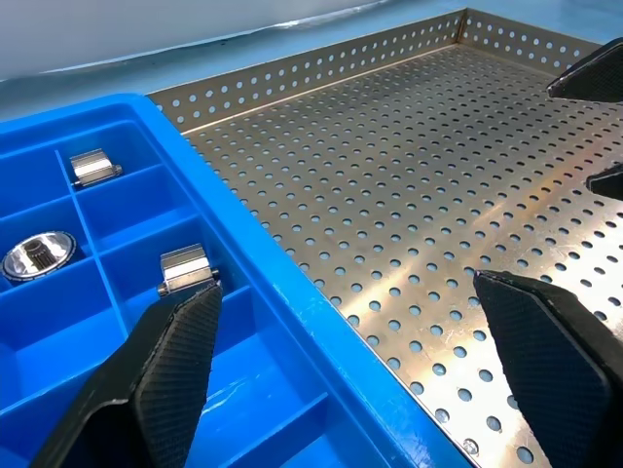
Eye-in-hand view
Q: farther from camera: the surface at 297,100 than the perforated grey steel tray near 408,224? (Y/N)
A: Y.
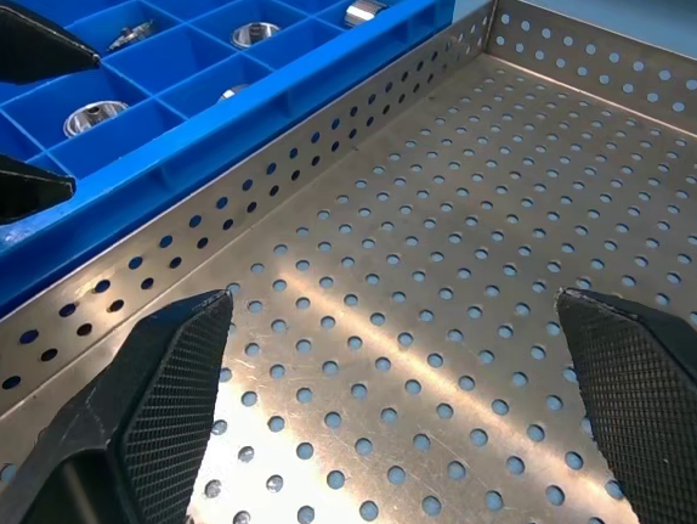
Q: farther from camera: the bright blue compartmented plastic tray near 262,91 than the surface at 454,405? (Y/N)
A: Y.
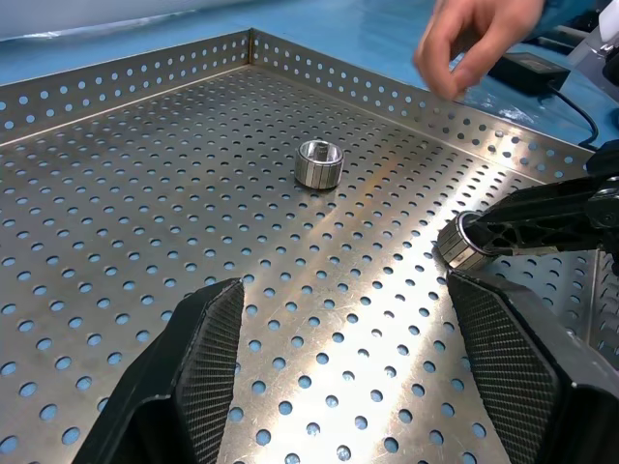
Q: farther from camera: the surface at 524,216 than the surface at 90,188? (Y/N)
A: N.
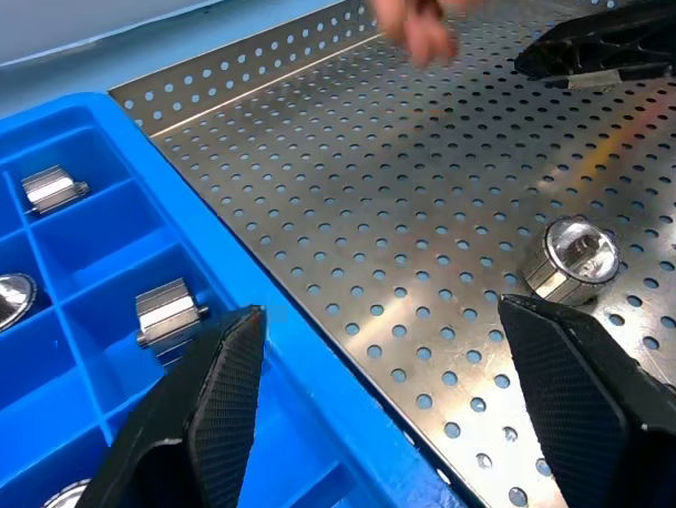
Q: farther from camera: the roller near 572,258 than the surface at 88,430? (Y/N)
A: Y.
